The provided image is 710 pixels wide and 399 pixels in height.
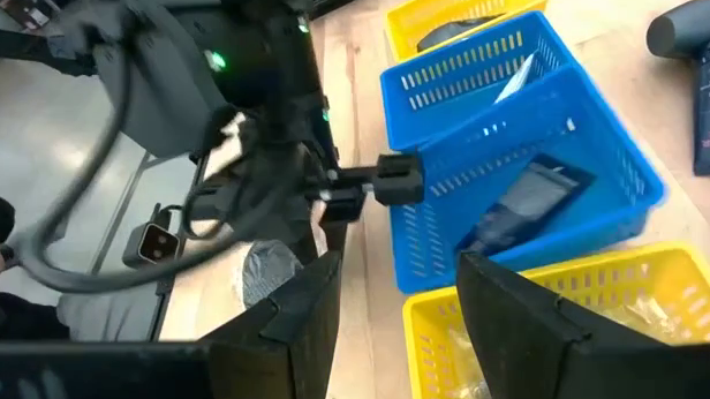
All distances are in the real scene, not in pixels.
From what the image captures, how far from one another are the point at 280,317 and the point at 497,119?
9.96 inches

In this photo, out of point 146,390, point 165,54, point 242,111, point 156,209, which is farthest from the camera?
point 156,209

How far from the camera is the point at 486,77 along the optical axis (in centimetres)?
36.8

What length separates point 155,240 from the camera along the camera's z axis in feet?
1.329

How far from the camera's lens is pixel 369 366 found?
0.272 meters

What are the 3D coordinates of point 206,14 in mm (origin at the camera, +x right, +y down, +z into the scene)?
(-70, -87, 175)

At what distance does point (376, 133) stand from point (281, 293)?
350mm

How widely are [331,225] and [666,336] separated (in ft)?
0.678

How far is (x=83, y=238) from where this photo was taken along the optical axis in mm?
2230

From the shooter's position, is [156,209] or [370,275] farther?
[156,209]

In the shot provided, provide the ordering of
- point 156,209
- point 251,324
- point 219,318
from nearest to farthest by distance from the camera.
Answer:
point 251,324 → point 219,318 → point 156,209

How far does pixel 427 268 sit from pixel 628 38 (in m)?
0.293

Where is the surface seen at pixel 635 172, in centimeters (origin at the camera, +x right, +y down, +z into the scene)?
(16.3, -1.6, 21.1)

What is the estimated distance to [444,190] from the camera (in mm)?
322

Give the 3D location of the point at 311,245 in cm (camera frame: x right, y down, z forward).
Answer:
(-3.4, 3.6, 29.5)

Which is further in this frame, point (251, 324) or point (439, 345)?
point (439, 345)

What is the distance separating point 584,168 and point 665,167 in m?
0.055

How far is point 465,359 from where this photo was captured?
234 millimetres

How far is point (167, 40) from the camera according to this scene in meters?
0.154

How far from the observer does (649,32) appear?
29.8 cm

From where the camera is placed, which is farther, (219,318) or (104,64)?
(219,318)

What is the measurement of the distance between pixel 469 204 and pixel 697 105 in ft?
0.570

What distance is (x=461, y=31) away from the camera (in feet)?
1.230
